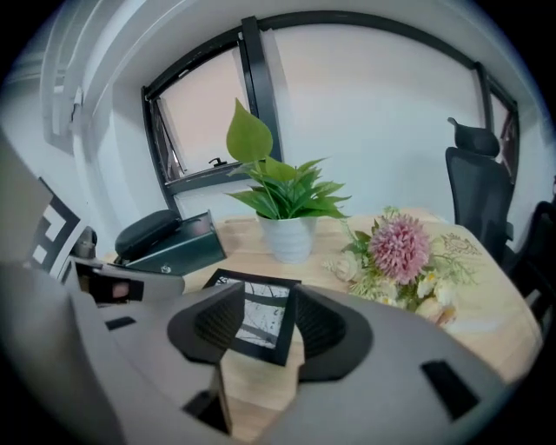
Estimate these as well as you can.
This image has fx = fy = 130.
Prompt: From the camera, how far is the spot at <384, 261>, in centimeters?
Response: Approximately 10.9 cm

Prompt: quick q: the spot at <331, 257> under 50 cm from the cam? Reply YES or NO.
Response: YES

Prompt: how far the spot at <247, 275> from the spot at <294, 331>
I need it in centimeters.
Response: Approximately 11.7 cm

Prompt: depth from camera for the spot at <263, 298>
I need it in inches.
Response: Approximately 6.8 in

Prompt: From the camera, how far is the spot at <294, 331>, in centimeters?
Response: Approximately 12.6 cm

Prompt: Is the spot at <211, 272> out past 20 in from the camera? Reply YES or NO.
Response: NO

